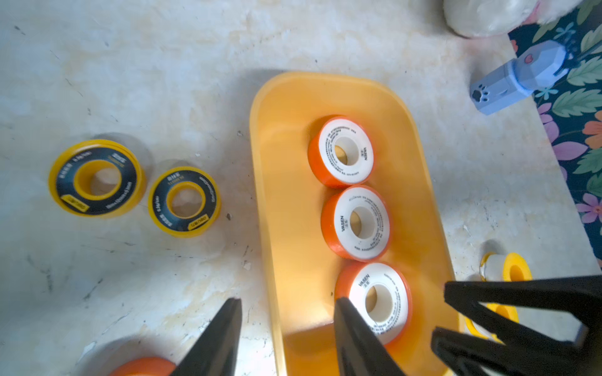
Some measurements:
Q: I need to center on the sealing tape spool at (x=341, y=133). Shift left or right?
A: Right.
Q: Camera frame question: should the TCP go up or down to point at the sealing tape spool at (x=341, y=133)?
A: Up.
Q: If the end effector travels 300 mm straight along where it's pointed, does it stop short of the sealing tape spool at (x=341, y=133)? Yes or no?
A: No.
